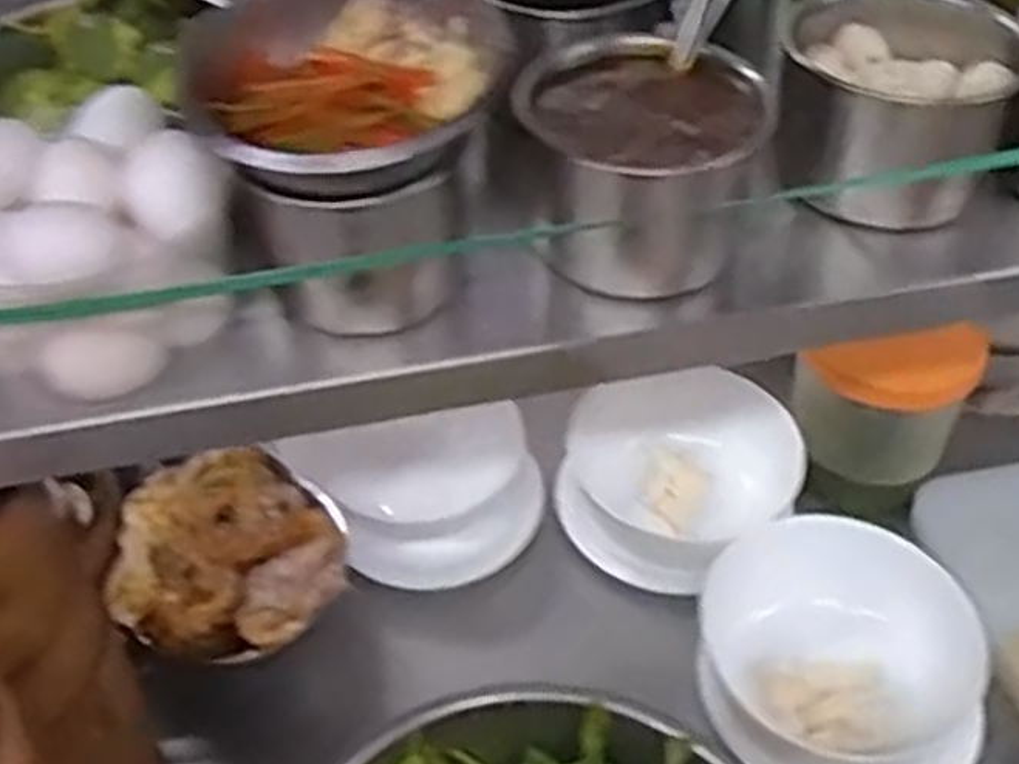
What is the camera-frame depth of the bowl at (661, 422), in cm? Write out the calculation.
Opposite edges: (565, 456), (806, 456)
Physical span parallel to the image plane ≈ 20.6 cm
Span in pixels = 806 - 565 = 241 px
Focal length ≈ 1150 px
Depth = focal length * physical span / span in pixels = 1150 * 20.6 / 241 = 98.3 cm
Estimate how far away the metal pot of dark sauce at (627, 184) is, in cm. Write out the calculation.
Opposite edges: (642, 34), (642, 301)
Physical span parallel to the image plane ≈ 13.9 cm
Span in pixels = 301 - 34 = 267 px
Depth = focal length * physical span / span in pixels = 1150 * 13.9 / 267 = 59.9 cm
